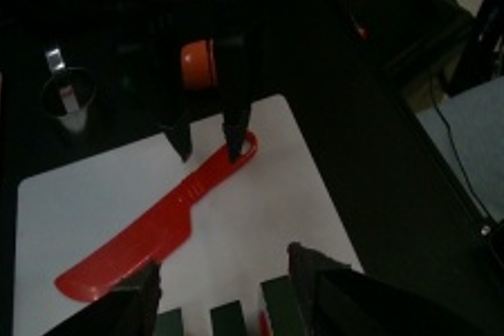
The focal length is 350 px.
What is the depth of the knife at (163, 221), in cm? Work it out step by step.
Actual span: about 3.6 cm
Edges: (152, 207), (180, 242)
Apparent span = sqrt((180 - 152)^2 + (242 - 207)^2) = 45 px
Depth = focal length * actual span / apparent span = 350 * 3.6 / 45 = 28.0 cm
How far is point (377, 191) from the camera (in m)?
0.301
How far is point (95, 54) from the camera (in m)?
0.397
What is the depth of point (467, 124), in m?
0.479
